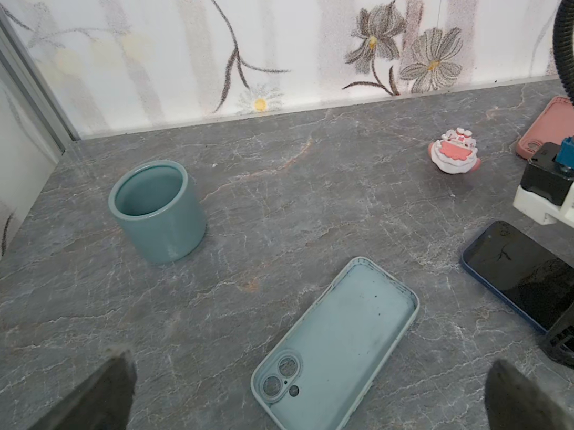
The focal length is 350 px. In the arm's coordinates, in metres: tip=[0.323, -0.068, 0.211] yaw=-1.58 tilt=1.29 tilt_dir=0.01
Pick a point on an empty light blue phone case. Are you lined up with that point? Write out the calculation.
Empty light blue phone case: pixel (337, 352)
Spot straight below the gripper: below the picture
Offset right in the picture ≈ 0.014 m
Offset up in the picture ≈ 0.087 m
Picture right, in the arm's axes = (cos(yaw), sin(yaw)) = (cos(-1.58), sin(-1.58)) = (-0.009, -1.000)
Picture up, in the arm's axes = (-sin(yaw), cos(yaw)) = (1.000, -0.009)
Move = offset right * picture right + offset up * picture up = 0.014 * (-0.009, -1.000) + 0.087 * (1.000, -0.009) = (0.087, -0.015) m
Target = tip + move = (0.323, -0.068) + (0.087, -0.015) = (0.410, -0.083) m
Distance to move = sqrt(0.087^2 + (-0.015)^2) = 0.088 m
Lined up (within 0.02 m)? 0.088 >= 0.02, so no
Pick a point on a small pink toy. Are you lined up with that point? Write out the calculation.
Small pink toy: pixel (455, 150)
Spot straight below the gripper: below the picture
Offset right in the picture ≈ 0.165 m
Offset up in the picture ≈ 0.281 m
Picture right, in the arm's axes = (cos(yaw), sin(yaw)) = (cos(-1.58), sin(-1.58)) = (-0.009, -1.000)
Picture up, in the arm's axes = (-sin(yaw), cos(yaw)) = (1.000, -0.009)
Move = offset right * picture right + offset up * picture up = 0.165 * (-0.009, -1.000) + 0.281 * (1.000, -0.009) = (0.280, -0.168) m
Target = tip + move = (0.323, -0.068) + (0.280, -0.168) = (0.603, -0.236) m
Distance to move = sqrt(0.280^2 + (-0.168)^2) = 0.327 m
Lined up (within 0.02 m)? 0.327 >= 0.02, so no
